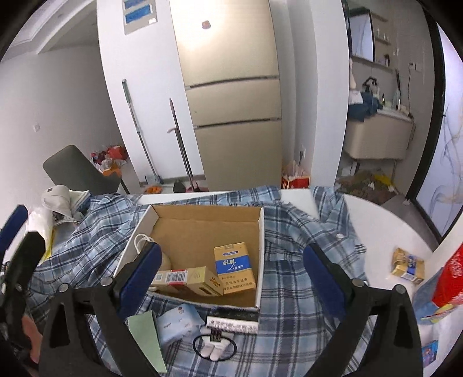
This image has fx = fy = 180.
how far the gold-and-blue pack located at (235, 274) from the cardboard box located at (187, 232)
A. 14.3 cm
B. 26.2 cm
C. 4.2 cm
D. 7.8 cm
Answer: A
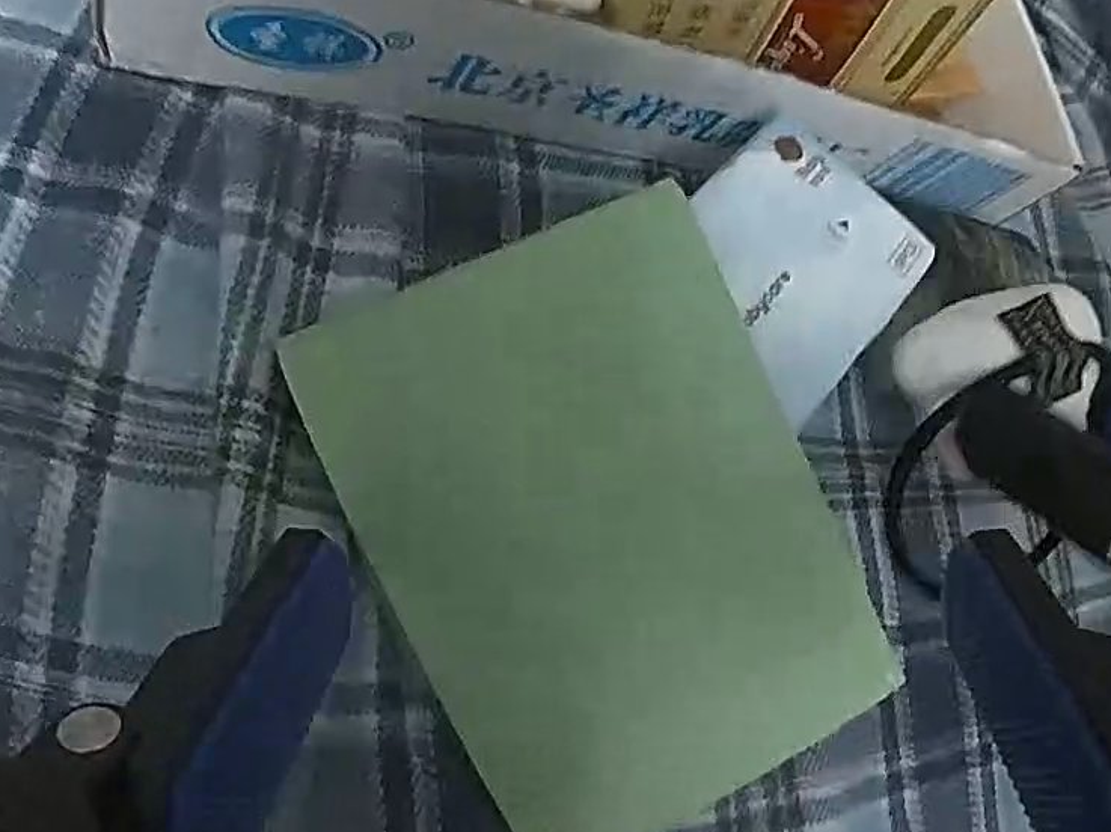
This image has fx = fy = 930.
how far the white cardboard box located at (208, 6) from the green cloth located at (611, 556)
A. 19.0 cm
B. 6.4 cm
C. 32.5 cm
D. 11.1 cm
Answer: D
